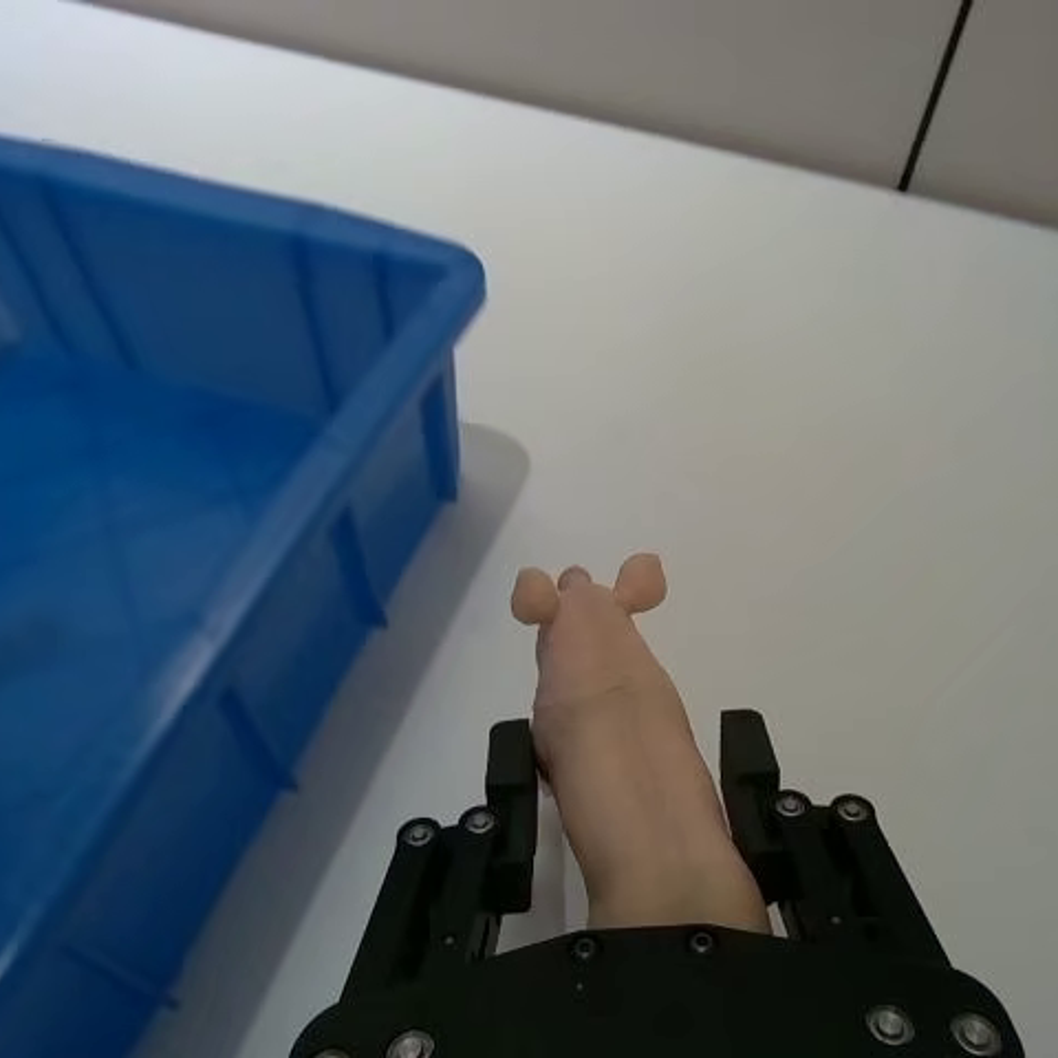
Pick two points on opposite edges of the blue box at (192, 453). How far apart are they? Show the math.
Actual size ≈ 18.9 cm
Opposite edges: (192, 179), (192, 944)
Size in the image = 944 − 179 = 765 px
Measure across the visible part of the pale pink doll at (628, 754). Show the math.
Actual size ≈ 2.8 cm
Opposite edges: (543, 780), (693, 735)
Size in the image = √((693 − 543)² + (780 − 735)²) = 157 px
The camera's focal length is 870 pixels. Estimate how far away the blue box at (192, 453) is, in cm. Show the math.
Depth = focal length × actual size ÷ size in the image = 870 × 18.9 ÷ 765 = 21.5 cm
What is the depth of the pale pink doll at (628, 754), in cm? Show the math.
Depth = focal length × actual size ÷ size in the image = 870 × 2.8 ÷ 157 = 15.5 cm
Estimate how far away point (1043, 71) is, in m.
0.35
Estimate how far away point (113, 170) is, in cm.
23.3
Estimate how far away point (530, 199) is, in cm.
37.2
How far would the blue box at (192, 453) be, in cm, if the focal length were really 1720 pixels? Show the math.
Depth = focal length × actual size ÷ size in the image = 1720 × 18.9 ÷ 765 = 42.5 cm
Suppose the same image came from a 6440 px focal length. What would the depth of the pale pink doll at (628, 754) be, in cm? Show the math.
Depth = focal length × actual size ÷ size in the image = 6440 × 2.8 ÷ 157 = 114.9 cm
